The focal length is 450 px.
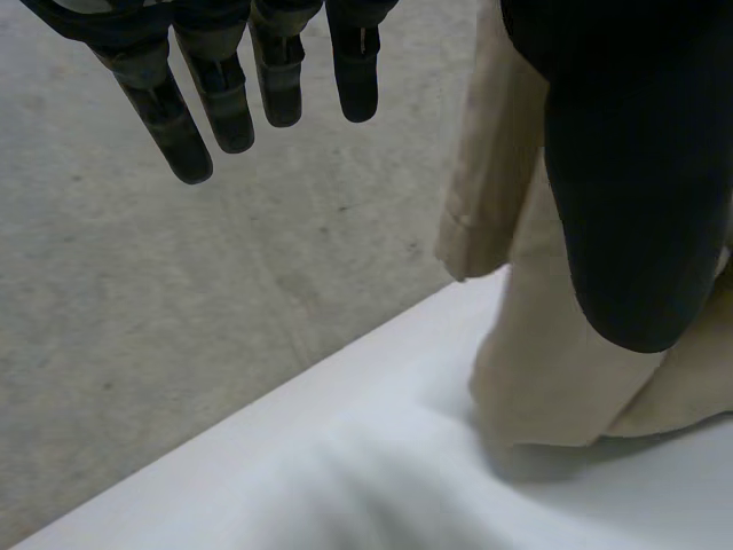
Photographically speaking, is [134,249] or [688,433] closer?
[688,433]

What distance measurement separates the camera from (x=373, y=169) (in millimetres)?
634

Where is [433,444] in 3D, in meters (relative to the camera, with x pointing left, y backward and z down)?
(-0.041, -0.279, 0.103)

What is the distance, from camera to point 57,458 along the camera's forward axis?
18.47 inches

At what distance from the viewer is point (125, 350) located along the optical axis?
0.50 m

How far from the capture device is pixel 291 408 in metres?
0.46

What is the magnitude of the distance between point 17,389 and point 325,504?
38.5cm

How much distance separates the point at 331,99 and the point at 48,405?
495mm

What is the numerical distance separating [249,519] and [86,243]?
36.0 centimetres

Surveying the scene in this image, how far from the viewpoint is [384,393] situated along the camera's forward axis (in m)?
0.39

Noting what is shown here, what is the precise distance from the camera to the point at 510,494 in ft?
0.69

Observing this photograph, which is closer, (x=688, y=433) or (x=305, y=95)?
(x=688, y=433)

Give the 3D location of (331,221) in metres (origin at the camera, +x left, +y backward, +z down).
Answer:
(0.048, -0.605, -0.077)

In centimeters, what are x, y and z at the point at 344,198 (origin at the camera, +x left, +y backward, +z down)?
(3.2, -61.5, -10.9)

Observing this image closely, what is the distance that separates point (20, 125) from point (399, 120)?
17.96 inches

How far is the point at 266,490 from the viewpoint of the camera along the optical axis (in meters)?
0.32

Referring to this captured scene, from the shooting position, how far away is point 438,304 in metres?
0.59

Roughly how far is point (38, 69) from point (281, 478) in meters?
0.49

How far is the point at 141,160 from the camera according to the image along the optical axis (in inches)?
20.19

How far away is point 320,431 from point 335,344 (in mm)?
232

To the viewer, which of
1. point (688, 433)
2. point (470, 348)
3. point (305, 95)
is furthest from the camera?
point (305, 95)

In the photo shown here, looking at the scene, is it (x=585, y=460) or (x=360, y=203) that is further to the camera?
(x=360, y=203)

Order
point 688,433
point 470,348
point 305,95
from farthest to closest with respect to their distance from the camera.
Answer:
point 305,95, point 470,348, point 688,433
